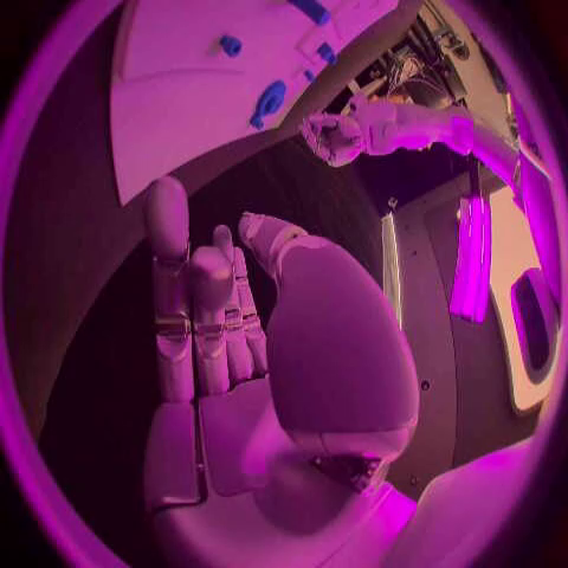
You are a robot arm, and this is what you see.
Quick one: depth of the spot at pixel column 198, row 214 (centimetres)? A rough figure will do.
27 cm
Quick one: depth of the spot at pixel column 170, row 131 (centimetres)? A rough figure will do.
10 cm
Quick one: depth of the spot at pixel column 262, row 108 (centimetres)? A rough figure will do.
19 cm
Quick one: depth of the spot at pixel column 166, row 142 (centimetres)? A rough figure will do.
11 cm
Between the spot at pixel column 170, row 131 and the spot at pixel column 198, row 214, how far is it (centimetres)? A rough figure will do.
17 cm
